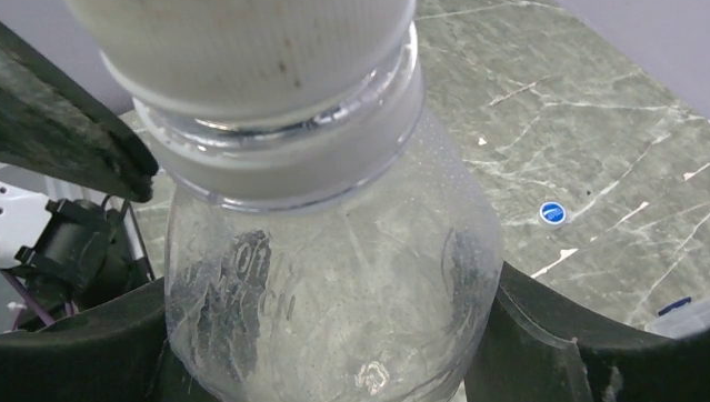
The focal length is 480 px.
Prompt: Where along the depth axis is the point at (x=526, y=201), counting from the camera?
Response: 22.7 inches.

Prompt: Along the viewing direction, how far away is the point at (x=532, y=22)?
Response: 28.7 inches.

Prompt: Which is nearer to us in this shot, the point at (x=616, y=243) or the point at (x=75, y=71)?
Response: The point at (x=616, y=243).

